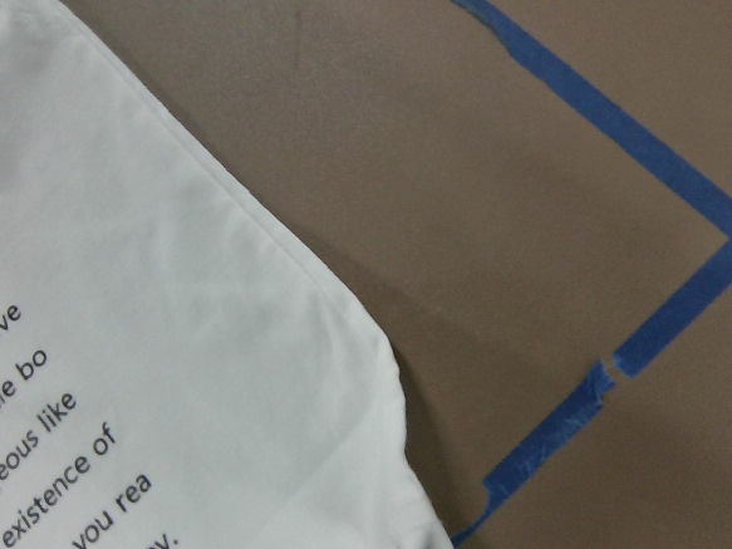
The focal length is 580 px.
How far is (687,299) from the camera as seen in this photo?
18.4 cm

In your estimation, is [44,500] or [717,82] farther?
[44,500]

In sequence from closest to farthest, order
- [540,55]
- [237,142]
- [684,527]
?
[684,527] < [540,55] < [237,142]

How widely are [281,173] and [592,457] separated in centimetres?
14.5

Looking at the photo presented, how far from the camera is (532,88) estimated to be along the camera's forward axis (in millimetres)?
201

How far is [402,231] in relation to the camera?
20.5 cm

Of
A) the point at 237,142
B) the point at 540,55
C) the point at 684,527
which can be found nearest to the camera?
the point at 684,527

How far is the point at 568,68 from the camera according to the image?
199 millimetres

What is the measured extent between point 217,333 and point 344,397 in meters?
0.052

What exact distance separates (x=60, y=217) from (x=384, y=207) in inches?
5.07

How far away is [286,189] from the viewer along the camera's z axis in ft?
0.708

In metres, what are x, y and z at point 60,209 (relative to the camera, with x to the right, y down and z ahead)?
(-0.121, -0.026, 0.229)

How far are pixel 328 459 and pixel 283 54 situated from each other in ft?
0.491

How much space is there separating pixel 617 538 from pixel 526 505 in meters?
0.028

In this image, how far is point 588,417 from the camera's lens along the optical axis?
0.612 feet

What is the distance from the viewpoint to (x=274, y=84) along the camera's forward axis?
0.221m

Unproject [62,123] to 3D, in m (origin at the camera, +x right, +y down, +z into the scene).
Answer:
(-0.124, -0.061, 0.236)

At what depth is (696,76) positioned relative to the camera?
0.624 feet

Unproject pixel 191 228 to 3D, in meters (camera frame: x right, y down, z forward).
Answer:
(-0.065, -0.017, 0.217)

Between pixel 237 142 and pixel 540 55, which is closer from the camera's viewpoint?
pixel 540 55

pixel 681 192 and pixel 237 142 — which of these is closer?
pixel 681 192

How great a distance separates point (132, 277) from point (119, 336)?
0.023m

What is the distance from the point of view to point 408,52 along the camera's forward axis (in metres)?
0.211
